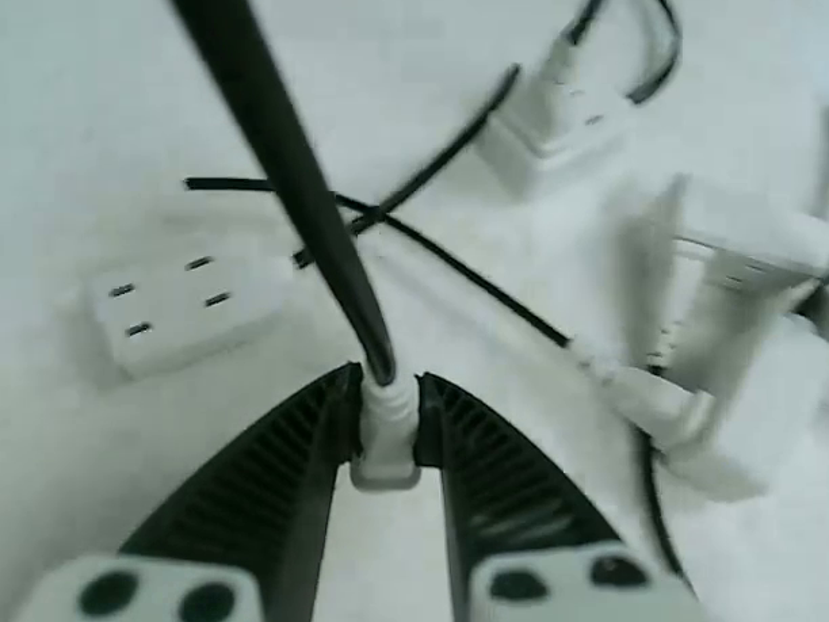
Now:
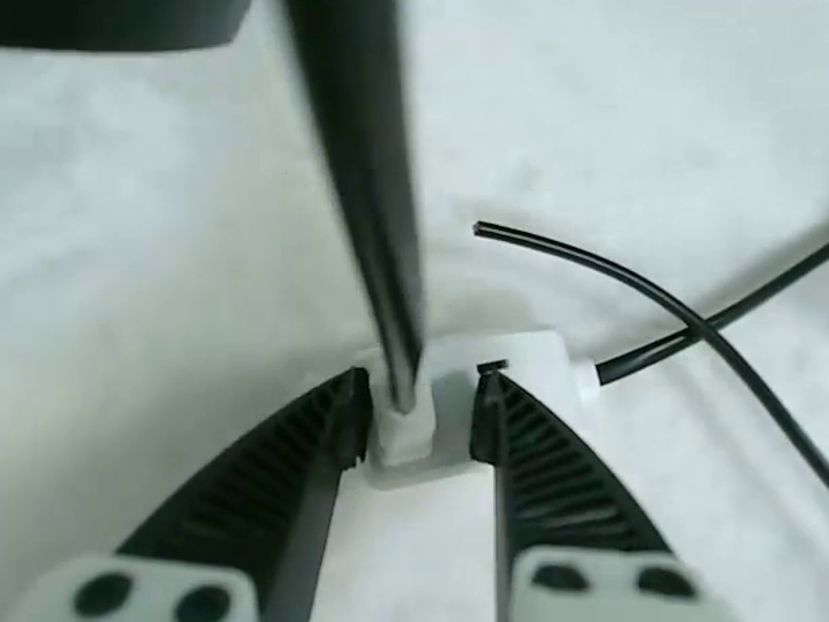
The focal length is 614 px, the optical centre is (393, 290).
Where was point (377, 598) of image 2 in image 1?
hidden
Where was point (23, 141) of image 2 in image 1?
out of view
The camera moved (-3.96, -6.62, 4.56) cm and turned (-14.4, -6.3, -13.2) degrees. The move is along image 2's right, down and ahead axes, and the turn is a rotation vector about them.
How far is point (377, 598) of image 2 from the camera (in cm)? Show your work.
Match in image 1: hidden, so can't triangulate
Estimated depth: about 14.1 cm
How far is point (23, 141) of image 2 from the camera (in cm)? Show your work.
Match in image 1: out of view, so can't triangulate
Estimated depth: about 15.7 cm
